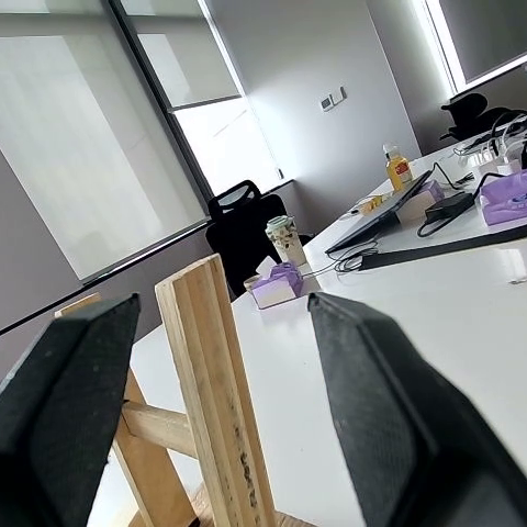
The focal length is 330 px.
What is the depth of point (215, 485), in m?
0.18
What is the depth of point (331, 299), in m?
0.09
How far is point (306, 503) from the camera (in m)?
0.28
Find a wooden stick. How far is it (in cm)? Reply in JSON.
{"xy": [192, 296], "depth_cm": 16.6}
